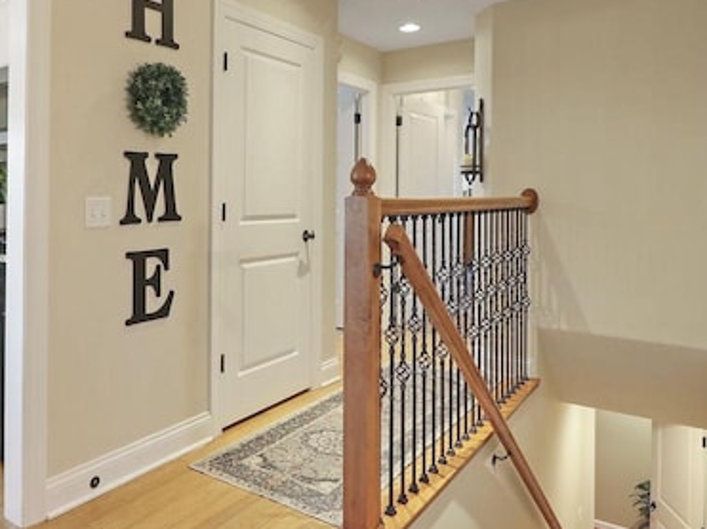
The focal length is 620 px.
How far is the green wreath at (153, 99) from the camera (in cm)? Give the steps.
Edges: (157, 62), (157, 137)
Real size ≈ 32.0 cm
Size in pixels = 137 - 62 = 75 px
Depth = focal length × real size / size in pixels = 620 × 32.0 / 75 = 264.5 cm
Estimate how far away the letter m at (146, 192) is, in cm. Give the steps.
Edges: (139, 151), (139, 224)
Real size ≈ 31.4 cm
Size in pixels = 224 - 151 = 73 px
Depth = focal length × real size / size in pixels = 620 × 31.4 / 73 = 266.7 cm
